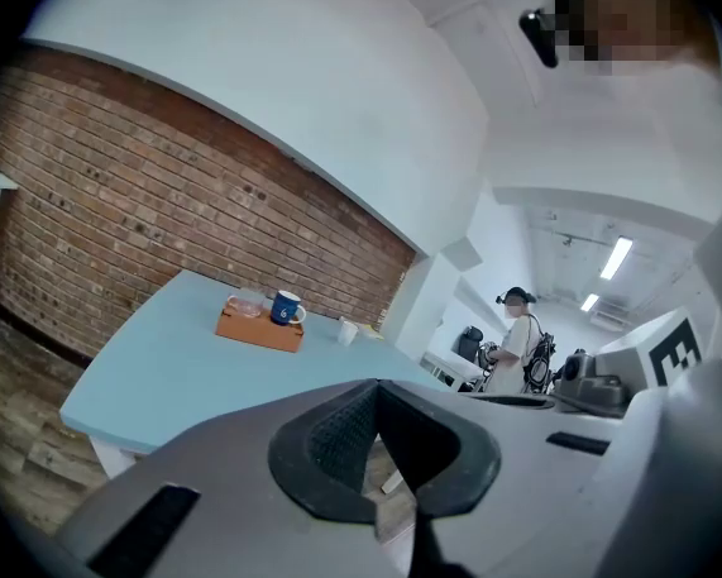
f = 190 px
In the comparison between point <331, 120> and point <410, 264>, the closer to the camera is point <331, 120>.
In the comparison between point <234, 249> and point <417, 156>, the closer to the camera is point <234, 249>.
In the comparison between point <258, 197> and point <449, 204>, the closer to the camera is point <258, 197>.
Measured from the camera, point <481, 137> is 1.238 m away.
